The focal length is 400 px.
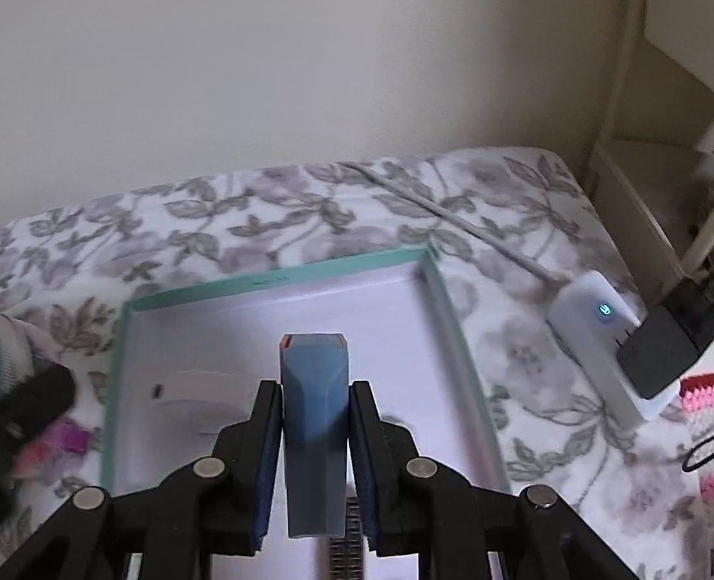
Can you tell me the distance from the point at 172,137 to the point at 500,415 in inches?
15.60

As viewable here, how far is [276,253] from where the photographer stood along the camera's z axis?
0.323 m

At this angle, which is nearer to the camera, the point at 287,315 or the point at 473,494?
the point at 473,494

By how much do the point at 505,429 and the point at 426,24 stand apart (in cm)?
34.8

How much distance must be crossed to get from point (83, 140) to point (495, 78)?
0.455m

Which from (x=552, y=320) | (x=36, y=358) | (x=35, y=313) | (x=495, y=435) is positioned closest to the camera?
(x=36, y=358)

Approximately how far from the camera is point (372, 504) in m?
0.074

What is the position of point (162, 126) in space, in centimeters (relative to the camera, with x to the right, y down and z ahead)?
(-19.9, -17.2, 35.6)

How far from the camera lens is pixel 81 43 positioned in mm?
267

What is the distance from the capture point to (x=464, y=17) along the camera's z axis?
0.309 meters

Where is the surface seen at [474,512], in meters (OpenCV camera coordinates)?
(0.023, 0.042, 0.065)

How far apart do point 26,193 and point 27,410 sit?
1.527ft

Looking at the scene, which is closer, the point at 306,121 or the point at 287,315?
the point at 287,315

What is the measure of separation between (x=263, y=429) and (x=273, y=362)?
0.568ft

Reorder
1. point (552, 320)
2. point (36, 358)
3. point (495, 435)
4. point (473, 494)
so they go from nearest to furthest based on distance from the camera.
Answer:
point (473, 494) → point (36, 358) → point (495, 435) → point (552, 320)

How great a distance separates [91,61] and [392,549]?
446mm

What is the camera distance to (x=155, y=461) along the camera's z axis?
0.219 m

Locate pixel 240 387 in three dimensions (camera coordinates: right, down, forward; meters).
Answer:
(-0.067, 0.057, 0.220)

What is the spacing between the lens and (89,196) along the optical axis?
1.302 ft

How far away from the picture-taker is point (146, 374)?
10.08 inches

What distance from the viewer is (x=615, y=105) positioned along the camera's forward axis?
35.7 cm

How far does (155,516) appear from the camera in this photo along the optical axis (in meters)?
0.057

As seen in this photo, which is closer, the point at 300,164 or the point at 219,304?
the point at 219,304
